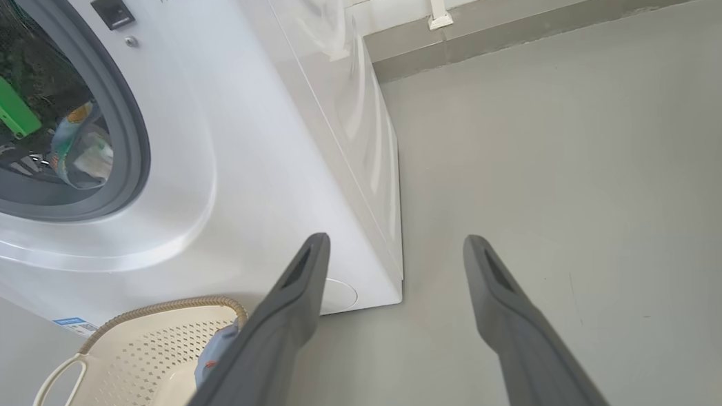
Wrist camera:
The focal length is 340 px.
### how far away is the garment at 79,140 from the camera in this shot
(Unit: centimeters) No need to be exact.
40

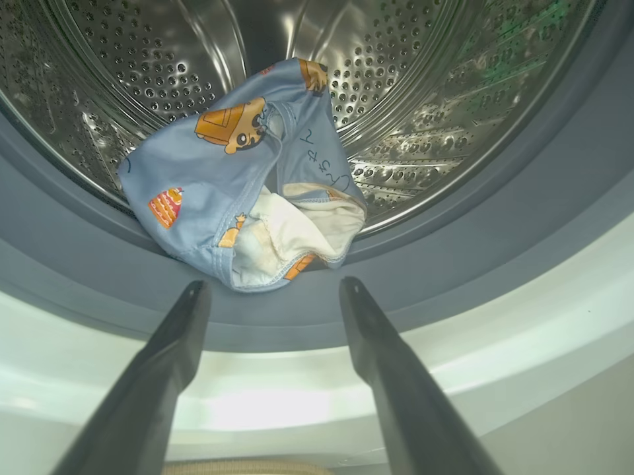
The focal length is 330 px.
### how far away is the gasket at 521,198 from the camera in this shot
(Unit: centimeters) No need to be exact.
19

